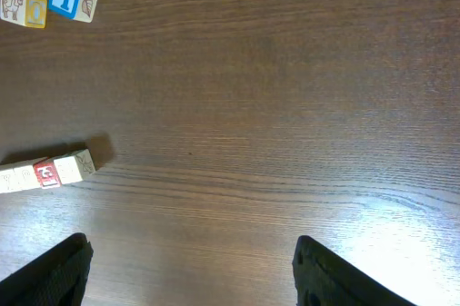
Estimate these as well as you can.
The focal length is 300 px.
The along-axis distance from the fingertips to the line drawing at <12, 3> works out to 25.0 centimeters.
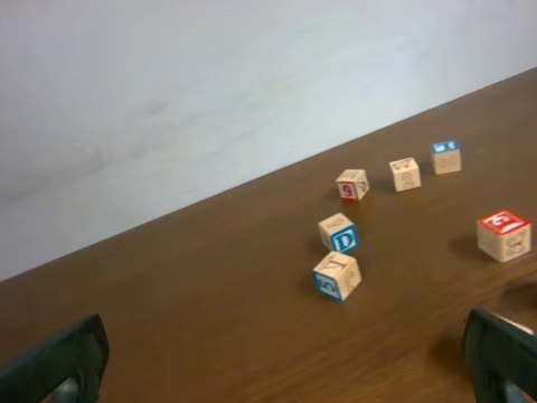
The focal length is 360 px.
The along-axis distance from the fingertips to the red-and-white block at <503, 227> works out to 20.0 centimeters.
